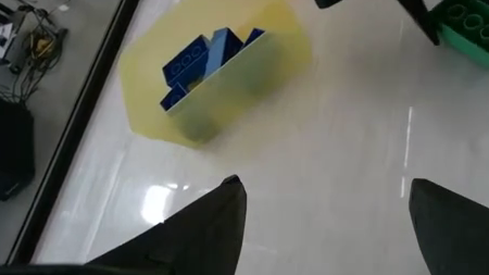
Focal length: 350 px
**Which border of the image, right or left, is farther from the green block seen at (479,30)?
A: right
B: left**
B

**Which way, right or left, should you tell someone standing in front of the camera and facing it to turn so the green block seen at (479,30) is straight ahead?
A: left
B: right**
A

